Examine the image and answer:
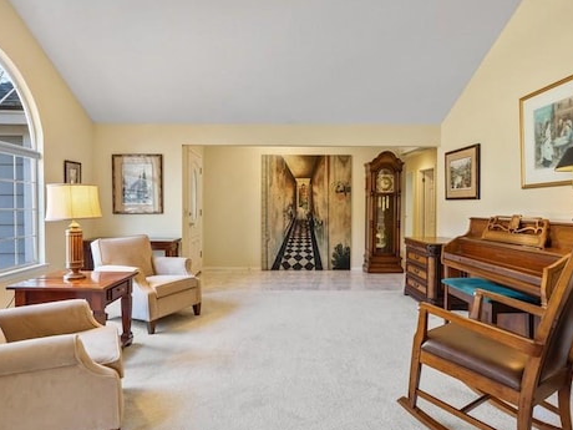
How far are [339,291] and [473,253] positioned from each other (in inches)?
78.1

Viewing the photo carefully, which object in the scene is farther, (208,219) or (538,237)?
(208,219)

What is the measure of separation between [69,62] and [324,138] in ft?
10.4

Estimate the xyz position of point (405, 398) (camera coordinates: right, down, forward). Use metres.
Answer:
(0.69, 1.07, 2.27)

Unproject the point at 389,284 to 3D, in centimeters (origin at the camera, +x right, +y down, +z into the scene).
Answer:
(151, 103, 572)

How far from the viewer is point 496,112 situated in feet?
13.4

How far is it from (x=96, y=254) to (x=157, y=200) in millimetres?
1611

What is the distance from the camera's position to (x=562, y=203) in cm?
317

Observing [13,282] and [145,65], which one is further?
[145,65]

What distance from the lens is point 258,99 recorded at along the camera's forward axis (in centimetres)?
476

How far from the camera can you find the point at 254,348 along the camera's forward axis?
3.06 meters

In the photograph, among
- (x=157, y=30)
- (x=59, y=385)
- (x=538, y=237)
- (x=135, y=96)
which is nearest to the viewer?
(x=59, y=385)

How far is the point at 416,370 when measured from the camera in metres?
2.13

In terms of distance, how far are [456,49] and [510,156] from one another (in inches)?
49.4

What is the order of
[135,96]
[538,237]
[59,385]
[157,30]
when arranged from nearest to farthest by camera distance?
[59,385] < [538,237] < [157,30] < [135,96]

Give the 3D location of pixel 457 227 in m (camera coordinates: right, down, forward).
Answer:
(2.14, 0.16, 4.90)

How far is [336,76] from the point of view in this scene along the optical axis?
4453 mm

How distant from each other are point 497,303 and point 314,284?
9.77ft

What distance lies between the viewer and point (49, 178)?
4021 millimetres

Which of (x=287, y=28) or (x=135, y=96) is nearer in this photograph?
(x=287, y=28)

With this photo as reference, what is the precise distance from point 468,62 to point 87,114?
462 centimetres

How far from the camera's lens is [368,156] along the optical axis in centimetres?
706

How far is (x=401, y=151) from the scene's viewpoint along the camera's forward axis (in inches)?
279
